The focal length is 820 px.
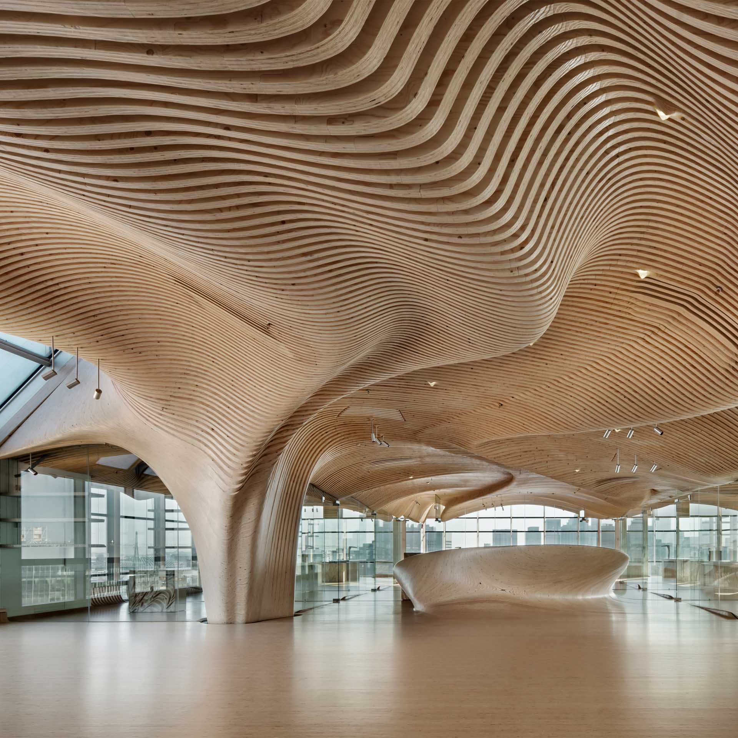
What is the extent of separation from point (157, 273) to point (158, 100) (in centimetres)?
417

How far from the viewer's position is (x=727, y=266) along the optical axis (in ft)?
29.2

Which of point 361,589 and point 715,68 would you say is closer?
point 715,68

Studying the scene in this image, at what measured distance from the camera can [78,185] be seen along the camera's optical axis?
230 inches

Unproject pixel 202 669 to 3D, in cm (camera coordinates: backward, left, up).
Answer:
(-854, 172, -311)

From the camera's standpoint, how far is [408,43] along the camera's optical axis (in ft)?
14.8

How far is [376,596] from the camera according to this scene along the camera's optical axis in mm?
23094

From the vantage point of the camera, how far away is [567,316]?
10930 mm

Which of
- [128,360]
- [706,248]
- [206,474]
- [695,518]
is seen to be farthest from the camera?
[695,518]

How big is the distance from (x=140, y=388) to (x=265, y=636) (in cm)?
408

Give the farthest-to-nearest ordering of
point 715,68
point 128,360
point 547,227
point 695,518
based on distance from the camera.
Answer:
point 695,518 > point 128,360 > point 547,227 > point 715,68

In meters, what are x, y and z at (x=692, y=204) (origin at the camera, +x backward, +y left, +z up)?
(-7.57, -2.97, 1.51)

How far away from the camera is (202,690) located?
712 centimetres

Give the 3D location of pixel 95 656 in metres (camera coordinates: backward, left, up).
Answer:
(-9.91, 3.29, -3.45)

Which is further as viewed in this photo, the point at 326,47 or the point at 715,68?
the point at 715,68

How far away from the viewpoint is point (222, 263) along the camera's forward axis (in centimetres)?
703

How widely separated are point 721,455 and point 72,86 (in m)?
18.6

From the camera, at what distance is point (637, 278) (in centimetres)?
970

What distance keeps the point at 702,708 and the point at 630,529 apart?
102ft

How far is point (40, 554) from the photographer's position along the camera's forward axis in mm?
16719

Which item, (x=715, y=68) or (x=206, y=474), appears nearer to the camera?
(x=715, y=68)

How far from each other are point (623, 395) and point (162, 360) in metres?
7.31

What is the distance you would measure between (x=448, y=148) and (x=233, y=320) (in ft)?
16.8
